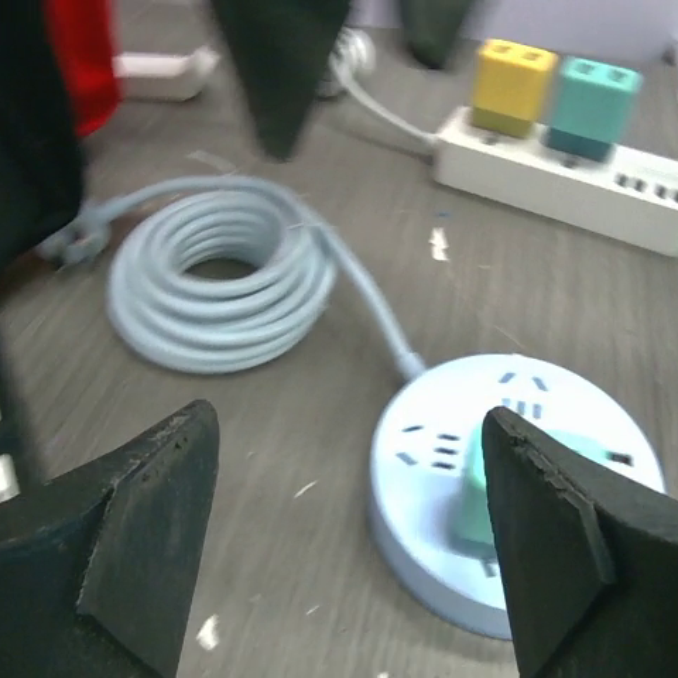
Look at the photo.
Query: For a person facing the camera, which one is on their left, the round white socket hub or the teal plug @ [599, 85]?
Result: the teal plug
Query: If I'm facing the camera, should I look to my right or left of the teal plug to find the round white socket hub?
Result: right
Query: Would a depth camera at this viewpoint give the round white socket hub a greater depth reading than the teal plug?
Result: no
